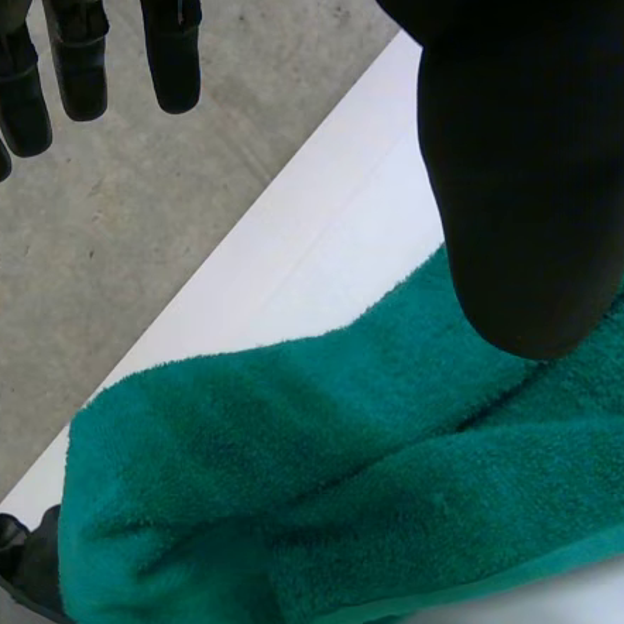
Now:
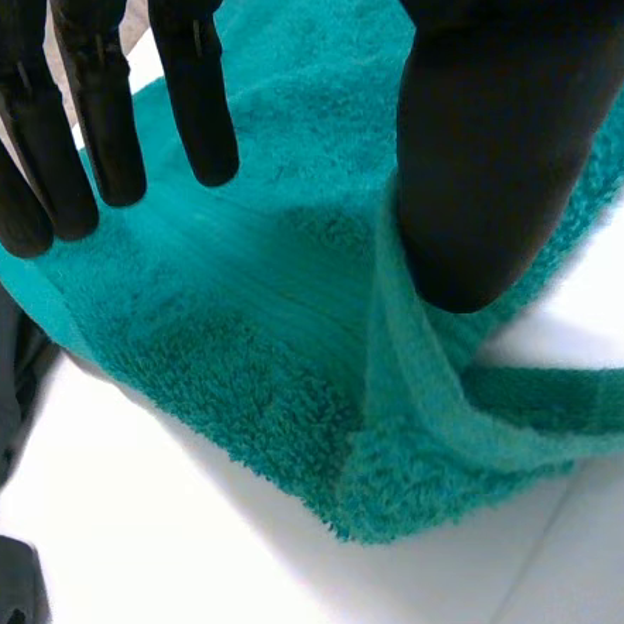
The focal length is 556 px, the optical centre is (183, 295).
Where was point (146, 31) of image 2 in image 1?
[264, 190]
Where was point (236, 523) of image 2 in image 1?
out of view
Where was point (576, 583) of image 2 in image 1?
out of view
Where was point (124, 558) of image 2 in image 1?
out of view
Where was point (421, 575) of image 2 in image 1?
out of view
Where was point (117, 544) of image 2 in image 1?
out of view
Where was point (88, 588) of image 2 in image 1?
out of view
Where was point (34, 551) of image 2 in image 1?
out of view
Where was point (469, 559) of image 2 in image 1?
out of view
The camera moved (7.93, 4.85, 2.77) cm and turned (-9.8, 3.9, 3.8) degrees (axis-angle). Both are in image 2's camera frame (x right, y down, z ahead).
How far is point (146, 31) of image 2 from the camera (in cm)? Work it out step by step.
Match in image 1: (264, 190)
Lens distortion: small
Without the rotation = (264, 190) rotated by (9.8, -3.9, -3.8) degrees = (218, 84)
Parallax in x = 218 − 146 = 72 px
Pixels from centre = 218 − 183 = 35 px
Depth = (focal length × move right − pixels from centre × move ahead) ÷ parallax = (556 × 7.93 − 35 × 2.77) ÷ 72 = (4409.08 − 96.95) ÷ 72 = 4312.13 ÷ 72 = 59.9 cm
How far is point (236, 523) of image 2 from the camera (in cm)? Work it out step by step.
Match in image 1: out of view, so can't triangulate
Estimated depth ≈ 16.9 cm
